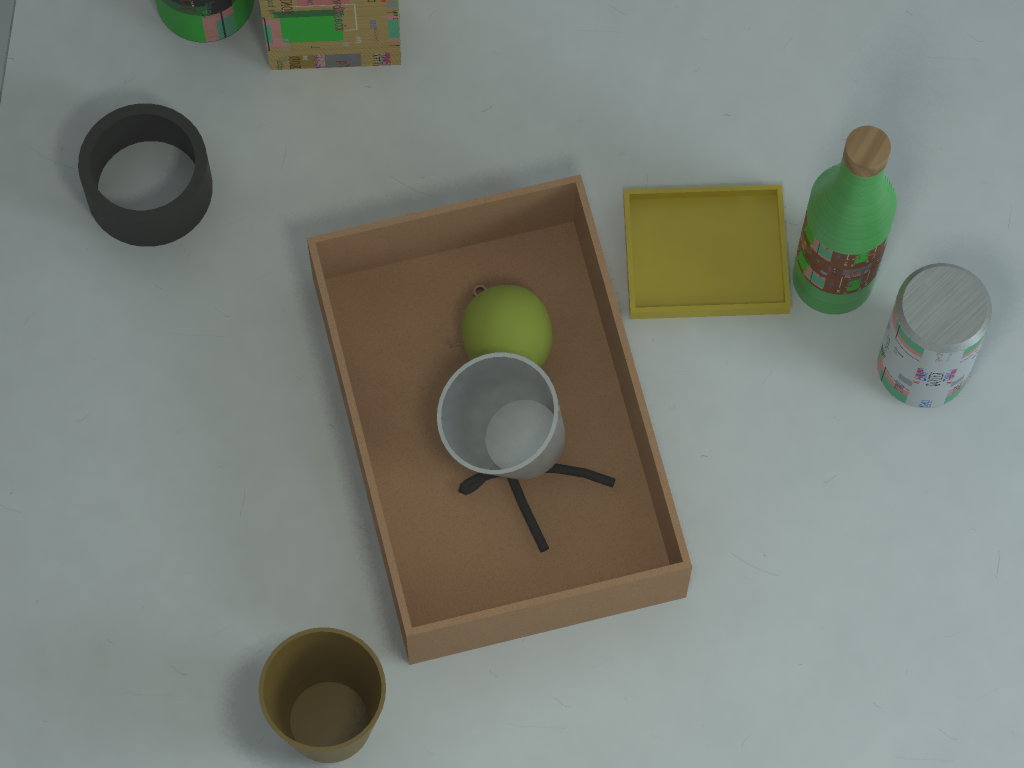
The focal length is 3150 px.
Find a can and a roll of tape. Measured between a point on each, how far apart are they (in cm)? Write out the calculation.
Can: pixel (934, 335), depth ≈ 215.2 cm
Roll of tape: pixel (131, 132), depth ≈ 231.2 cm
Difference across the image ≈ 58.7 cm
Depth difference = 231.2 - 215.2 = 16.0 cm
Total distance = √(difference across the image² + depth difference²) = √(58.7² + 16.0²) = 60.8 cm
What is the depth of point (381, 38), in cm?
231.0
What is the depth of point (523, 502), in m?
2.228
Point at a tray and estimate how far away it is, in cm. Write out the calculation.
Position in the image: (706, 251)
Edge pixels: (626, 254), (786, 249)
Apparent size = √((786 - 626)² + (254 - 249)²) = 160 px
True size ≈ 11.8 cm
Distance = focal length · true size / apparent size = 3150 · 11.8 / 160 = 232.3 cm
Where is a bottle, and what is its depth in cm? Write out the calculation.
Position in the image: (846, 226)
Edge pixels: (807, 209), (890, 229)
Apparent size = √((890 - 807)² + (229 - 209)²) = 85 px
True size ≈ 5.8 cm
Distance = focal length · true size / apparent size = 3150 · 5.8 / 85 = 214.9 cm
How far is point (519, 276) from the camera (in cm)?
229.3
